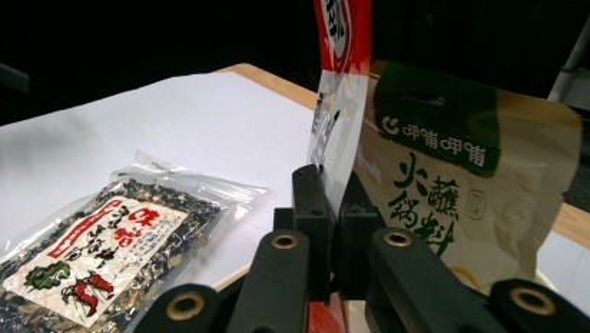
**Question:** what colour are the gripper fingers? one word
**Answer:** Black

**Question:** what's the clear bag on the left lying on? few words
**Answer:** a flat white surface

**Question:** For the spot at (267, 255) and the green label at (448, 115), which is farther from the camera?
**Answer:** The green label at (448, 115).

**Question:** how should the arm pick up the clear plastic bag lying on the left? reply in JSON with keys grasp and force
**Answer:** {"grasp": "pinch the loose clear plastic at the edge", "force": "gentle"}

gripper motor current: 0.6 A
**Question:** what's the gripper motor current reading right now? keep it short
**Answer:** 0.6 A

